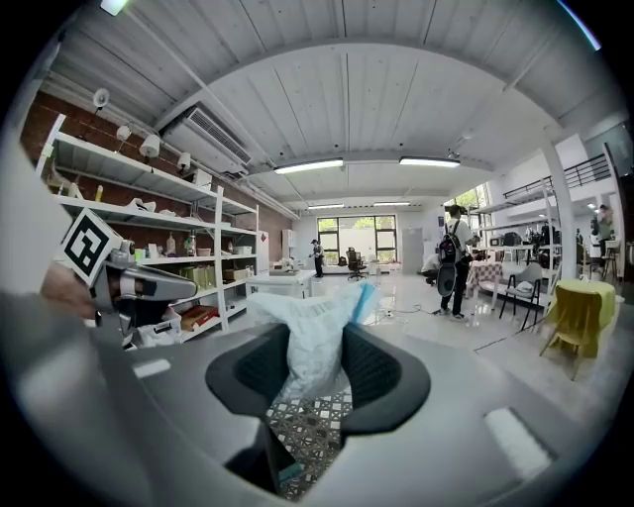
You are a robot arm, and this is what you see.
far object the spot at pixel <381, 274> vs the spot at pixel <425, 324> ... The spot at pixel <381, 274>.
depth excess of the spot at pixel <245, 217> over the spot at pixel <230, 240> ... 0.56 m.
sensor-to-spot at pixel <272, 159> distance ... 2.61 m.
